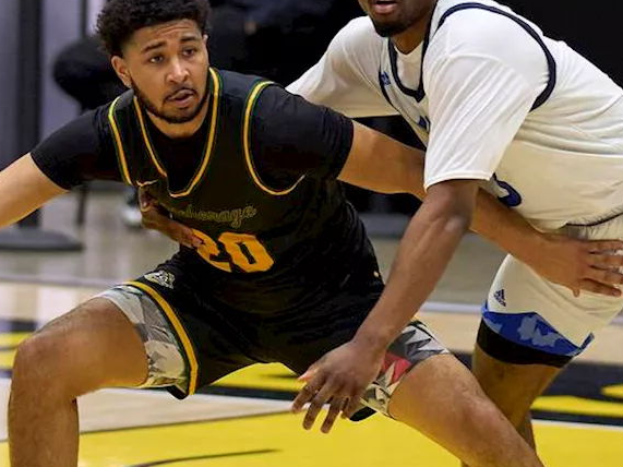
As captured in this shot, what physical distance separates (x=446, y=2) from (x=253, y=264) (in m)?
0.79

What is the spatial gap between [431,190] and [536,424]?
4681mm

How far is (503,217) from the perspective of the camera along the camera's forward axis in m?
8.62

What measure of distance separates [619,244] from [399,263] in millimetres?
917

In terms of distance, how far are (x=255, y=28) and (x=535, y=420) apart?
718 cm

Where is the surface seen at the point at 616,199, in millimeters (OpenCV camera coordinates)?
(694, -78, 8719)

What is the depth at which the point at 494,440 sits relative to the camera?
325 inches

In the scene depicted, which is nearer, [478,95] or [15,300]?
[478,95]

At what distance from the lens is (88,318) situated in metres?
8.65

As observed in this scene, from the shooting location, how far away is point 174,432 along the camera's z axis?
1211 cm

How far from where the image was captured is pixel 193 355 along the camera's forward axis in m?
8.87

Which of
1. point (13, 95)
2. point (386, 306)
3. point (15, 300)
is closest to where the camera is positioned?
point (386, 306)

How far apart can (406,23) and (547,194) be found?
0.54m

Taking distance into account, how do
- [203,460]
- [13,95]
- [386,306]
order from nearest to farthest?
1. [386,306]
2. [203,460]
3. [13,95]

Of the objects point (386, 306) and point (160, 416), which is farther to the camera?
point (160, 416)

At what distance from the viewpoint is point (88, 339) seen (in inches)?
336

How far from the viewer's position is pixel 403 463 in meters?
11.6

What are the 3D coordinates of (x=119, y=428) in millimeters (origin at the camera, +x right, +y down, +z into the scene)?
(-608, 617, 12200)

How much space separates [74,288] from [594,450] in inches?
239

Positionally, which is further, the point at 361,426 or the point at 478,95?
the point at 361,426

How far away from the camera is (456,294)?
18143 millimetres

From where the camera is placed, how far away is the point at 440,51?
8.31 metres

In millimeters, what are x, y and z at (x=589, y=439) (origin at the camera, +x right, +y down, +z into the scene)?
(888, 656, 12252)
